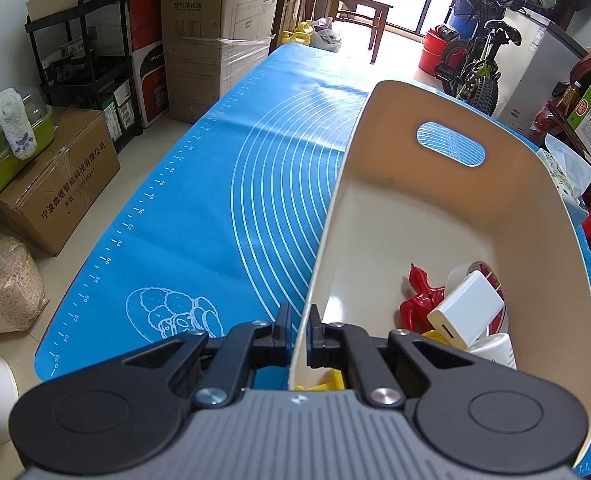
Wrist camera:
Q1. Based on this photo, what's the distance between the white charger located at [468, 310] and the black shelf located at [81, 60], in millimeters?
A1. It comes to 1143 mm.

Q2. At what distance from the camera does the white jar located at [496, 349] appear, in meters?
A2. Somewhere near 0.154 m.

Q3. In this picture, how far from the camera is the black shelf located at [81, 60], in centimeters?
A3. Close to 64.2 cm.

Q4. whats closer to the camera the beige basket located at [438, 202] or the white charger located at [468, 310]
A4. The white charger is closest.

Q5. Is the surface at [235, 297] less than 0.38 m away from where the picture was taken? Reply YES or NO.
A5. YES

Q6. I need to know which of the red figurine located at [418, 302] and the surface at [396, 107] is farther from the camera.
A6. I think the surface at [396, 107].

